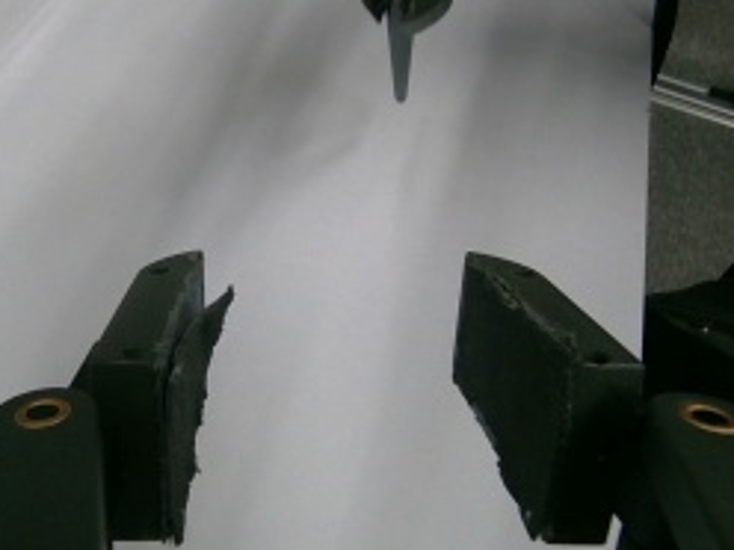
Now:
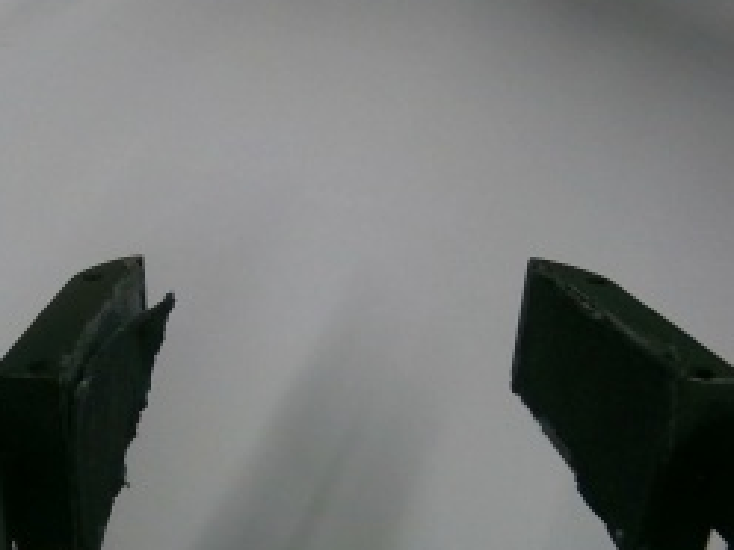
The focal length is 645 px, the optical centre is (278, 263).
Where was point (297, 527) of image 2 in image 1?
out of view
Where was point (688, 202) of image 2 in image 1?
hidden
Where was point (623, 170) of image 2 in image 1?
hidden
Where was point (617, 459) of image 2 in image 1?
on the gripper
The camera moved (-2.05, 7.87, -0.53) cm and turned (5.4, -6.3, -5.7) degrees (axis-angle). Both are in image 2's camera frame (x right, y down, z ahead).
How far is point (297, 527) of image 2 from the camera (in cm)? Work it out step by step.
Same point in image 1: out of view, so can't triangulate
Depth ≈ 16.8 cm
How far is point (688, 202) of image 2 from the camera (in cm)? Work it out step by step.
Same point in image 1: hidden, so can't triangulate
Depth ≈ 24.2 cm
